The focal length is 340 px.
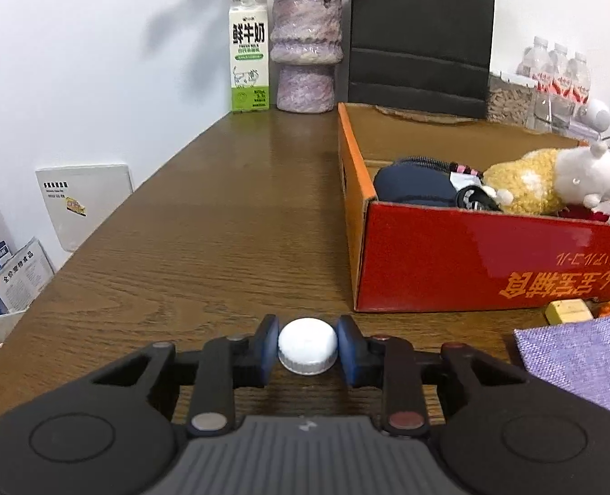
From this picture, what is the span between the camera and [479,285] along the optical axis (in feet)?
0.56

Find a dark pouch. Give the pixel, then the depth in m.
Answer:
(416, 184), 0.249 m

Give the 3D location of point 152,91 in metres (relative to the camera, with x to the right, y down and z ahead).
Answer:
(-0.370, -0.374, 0.693)

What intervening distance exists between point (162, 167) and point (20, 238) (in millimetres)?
1239

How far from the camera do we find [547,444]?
0.139 ft

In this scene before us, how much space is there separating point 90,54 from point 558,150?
979 mm

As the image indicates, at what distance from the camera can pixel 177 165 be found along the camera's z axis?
38.3cm

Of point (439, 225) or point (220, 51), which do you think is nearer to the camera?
point (439, 225)

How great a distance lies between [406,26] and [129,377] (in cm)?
61.7

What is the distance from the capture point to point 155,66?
0.66 metres

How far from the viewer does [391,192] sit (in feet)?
0.81

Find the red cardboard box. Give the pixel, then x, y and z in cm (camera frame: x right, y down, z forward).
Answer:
(493, 263), at (10.1, 0.9, 16.1)

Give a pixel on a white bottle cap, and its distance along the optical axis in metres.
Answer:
[307, 344], 0.135 metres

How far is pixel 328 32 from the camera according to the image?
19.56 inches

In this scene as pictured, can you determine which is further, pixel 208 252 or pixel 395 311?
pixel 208 252

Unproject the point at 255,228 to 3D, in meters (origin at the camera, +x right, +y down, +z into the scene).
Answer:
(-0.039, -0.015, 0.268)

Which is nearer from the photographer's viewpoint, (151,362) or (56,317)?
(151,362)

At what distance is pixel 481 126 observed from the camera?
1.087ft

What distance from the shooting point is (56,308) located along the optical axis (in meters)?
0.19

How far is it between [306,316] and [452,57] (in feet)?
1.78

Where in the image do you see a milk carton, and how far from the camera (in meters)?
(249, 56), 0.547 meters
